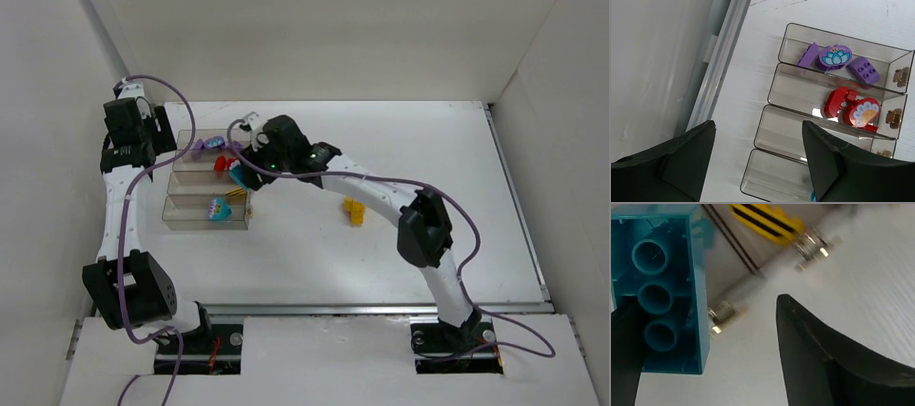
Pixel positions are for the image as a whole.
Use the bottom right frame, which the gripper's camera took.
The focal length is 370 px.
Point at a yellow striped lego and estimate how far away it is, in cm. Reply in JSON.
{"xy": [765, 216], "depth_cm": 27.8}
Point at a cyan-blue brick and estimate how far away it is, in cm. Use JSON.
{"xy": [657, 289], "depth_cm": 13.8}
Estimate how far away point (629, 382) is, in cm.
12.0
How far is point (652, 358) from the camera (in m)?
0.142
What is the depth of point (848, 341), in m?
0.095
